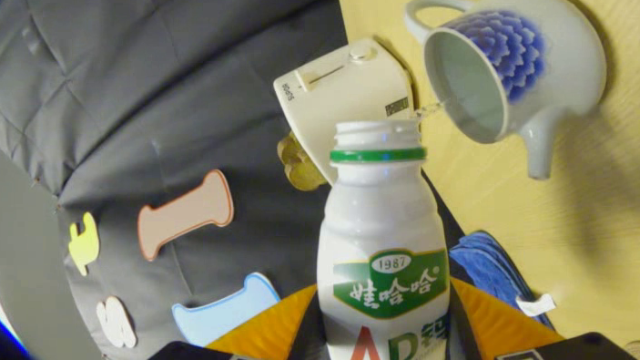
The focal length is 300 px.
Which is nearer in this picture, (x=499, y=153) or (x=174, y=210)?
(x=499, y=153)

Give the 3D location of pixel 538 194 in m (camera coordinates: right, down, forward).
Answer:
(0.214, 0.021, 0.230)

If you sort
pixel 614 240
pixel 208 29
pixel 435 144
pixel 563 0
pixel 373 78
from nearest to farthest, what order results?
pixel 563 0
pixel 614 240
pixel 373 78
pixel 435 144
pixel 208 29

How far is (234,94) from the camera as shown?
651 mm

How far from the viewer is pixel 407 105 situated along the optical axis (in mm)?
351

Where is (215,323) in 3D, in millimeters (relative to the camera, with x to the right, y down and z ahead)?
(-247, 354, 544)

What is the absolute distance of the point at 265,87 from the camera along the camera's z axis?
0.633 meters

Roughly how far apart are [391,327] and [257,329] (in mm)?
54

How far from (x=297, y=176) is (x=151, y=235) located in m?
0.495

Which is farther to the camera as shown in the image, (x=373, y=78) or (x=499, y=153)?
(x=373, y=78)

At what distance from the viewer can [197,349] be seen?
0.079 meters

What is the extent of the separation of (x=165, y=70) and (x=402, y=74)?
1.728 ft

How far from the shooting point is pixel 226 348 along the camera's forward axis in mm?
88

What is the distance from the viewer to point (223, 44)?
1.705 feet

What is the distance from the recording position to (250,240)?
22.91 inches

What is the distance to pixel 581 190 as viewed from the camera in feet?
0.530

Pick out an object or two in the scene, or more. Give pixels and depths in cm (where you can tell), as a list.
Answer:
- teapot [514, 74]: 9.4 cm
- water bottle [385, 275]

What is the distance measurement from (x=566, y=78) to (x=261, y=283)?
0.586 metres
